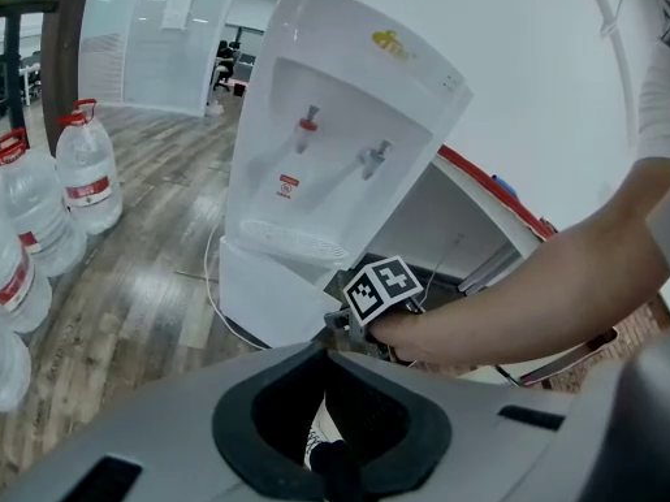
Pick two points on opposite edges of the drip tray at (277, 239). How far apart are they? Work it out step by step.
Actual size ~ 21.7 cm
Edge pixels: (241, 228), (343, 259)
Size in the image = sqrt((343 - 241)**2 + (259 - 228)**2) = 107 px
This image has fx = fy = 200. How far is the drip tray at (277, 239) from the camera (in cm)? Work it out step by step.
Distance from the camera = focal length * actual size / size in the image = 200 * 21.7 / 107 = 40.6 cm
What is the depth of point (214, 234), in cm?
84.3
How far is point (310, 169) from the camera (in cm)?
30.2
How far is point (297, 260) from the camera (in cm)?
40.3
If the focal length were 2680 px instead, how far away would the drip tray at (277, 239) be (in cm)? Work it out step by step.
Distance from the camera = focal length * actual size / size in the image = 2680 * 21.7 / 107 = 543.5 cm
